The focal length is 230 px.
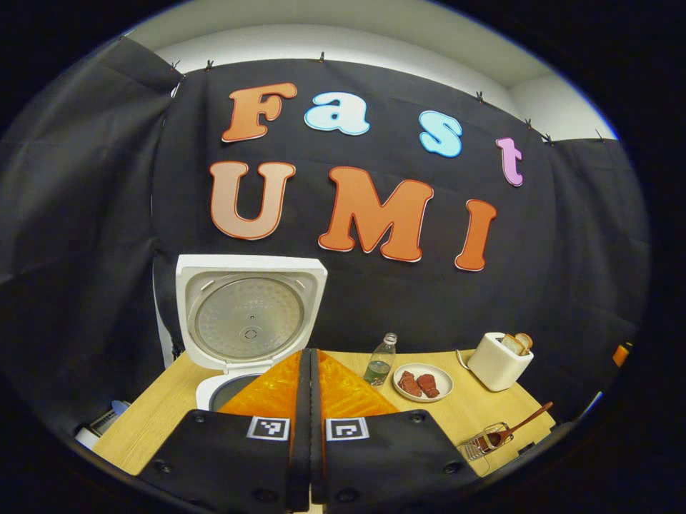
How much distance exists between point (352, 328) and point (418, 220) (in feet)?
1.62

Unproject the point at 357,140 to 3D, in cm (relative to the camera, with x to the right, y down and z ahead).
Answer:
(6.5, -45.3, 69.3)

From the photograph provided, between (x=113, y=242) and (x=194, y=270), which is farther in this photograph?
(x=113, y=242)

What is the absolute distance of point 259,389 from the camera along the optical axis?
0.297 ft

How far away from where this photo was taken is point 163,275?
2.355 feet

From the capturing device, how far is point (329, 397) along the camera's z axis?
8.9cm

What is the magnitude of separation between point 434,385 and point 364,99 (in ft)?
3.68

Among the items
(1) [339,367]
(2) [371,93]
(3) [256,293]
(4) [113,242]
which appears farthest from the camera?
(2) [371,93]

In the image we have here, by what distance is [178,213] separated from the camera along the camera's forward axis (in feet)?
2.25

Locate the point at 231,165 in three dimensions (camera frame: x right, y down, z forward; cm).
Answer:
(-37.4, -36.9, 66.8)

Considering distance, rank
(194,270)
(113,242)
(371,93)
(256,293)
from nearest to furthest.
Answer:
1. (194,270)
2. (256,293)
3. (113,242)
4. (371,93)

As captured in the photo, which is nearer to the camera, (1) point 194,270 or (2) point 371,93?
(1) point 194,270

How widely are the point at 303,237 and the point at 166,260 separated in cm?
57.0

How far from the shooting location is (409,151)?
712mm

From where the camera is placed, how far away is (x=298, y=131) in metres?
0.67

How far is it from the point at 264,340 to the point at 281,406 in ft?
1.05

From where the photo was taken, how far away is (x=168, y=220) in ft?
2.23

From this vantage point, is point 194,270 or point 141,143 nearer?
point 194,270

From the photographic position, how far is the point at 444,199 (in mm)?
750

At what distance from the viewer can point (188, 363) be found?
1.567 ft

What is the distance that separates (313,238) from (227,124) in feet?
1.94

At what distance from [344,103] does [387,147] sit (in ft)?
0.84

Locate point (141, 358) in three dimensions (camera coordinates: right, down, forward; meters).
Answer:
(-0.844, 0.508, 0.602)
